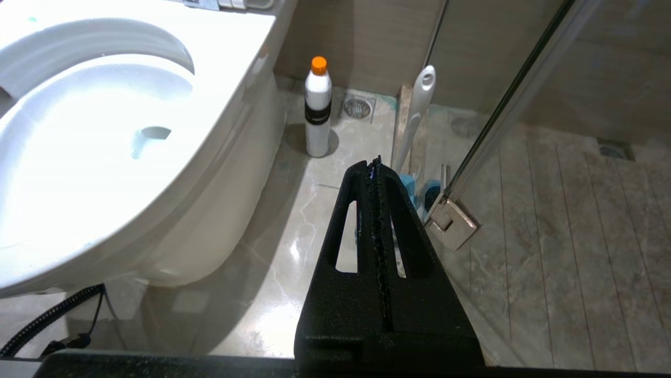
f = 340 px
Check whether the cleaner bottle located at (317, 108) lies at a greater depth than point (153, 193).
yes
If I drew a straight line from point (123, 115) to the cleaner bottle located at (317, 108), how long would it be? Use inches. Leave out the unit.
14.8
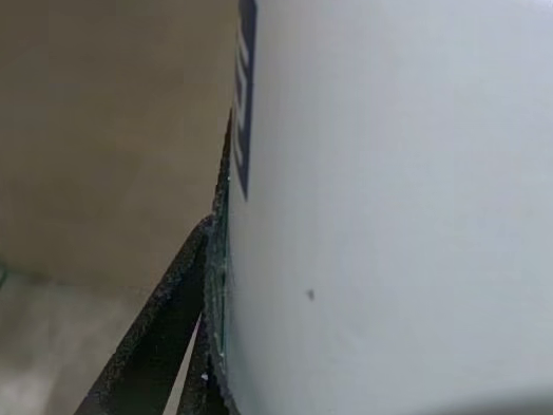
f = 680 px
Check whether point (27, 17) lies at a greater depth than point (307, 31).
yes
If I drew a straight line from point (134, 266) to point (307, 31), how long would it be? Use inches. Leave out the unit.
15.1
